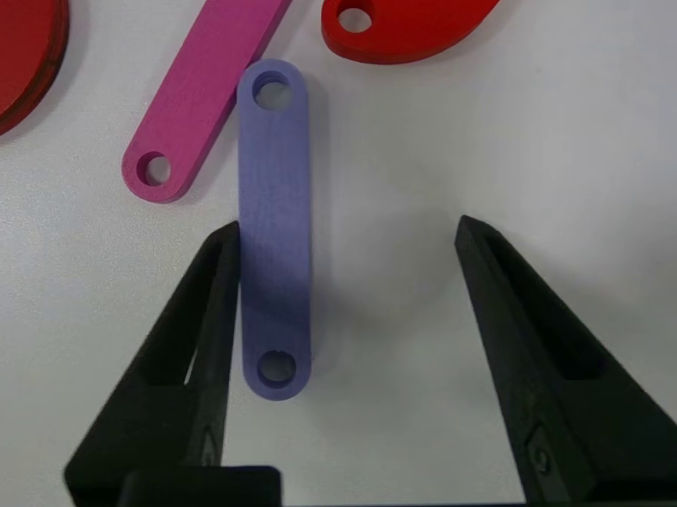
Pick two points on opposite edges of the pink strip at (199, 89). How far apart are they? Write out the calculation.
Physical size: about 1.7 cm
Edges: (167, 72), (231, 107)
Apparent size = sqrt((231 - 167)^2 + (107 - 72)^2) = 73 px
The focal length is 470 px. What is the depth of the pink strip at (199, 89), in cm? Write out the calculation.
Distance from the camera = focal length * physical size / apparent size = 470 * 1.7 / 73 = 10.9 cm
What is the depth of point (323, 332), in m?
0.116
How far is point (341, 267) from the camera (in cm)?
11.5
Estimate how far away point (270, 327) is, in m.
0.114
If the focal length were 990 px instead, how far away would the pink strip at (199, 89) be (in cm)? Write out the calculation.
Distance from the camera = focal length * physical size / apparent size = 990 * 1.7 / 73 = 23.1 cm
